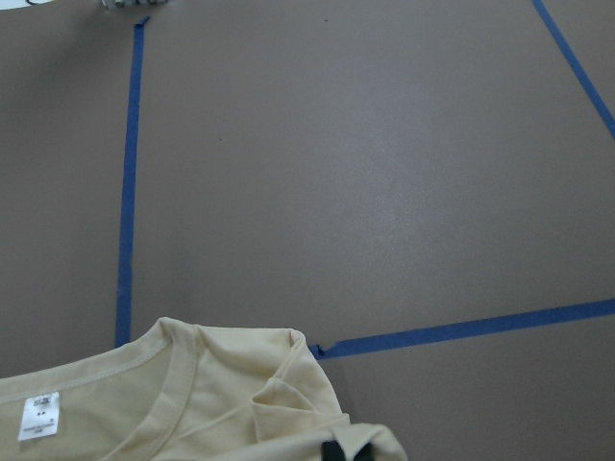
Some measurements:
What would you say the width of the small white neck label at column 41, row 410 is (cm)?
2.2 cm
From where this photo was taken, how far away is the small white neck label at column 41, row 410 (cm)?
26.9 cm
